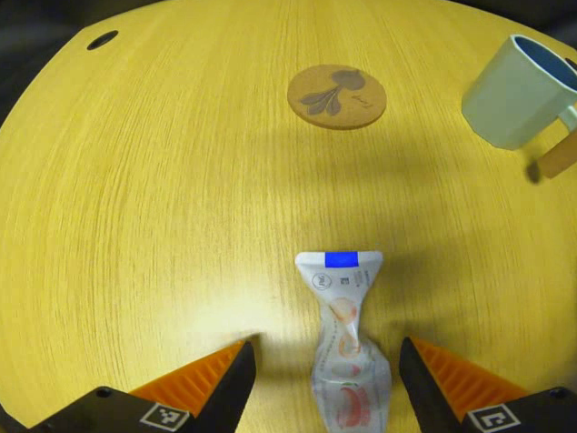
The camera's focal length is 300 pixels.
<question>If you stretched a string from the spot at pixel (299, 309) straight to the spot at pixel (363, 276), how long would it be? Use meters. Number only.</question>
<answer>0.050</answer>
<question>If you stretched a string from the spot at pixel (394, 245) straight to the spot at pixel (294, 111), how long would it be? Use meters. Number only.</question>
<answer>0.142</answer>
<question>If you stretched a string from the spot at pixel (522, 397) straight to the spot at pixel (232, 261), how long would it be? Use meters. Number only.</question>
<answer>0.180</answer>
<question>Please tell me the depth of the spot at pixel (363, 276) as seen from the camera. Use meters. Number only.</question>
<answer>0.150</answer>
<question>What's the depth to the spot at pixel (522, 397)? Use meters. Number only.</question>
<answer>0.061</answer>
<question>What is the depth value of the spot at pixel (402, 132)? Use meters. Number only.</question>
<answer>0.217</answer>
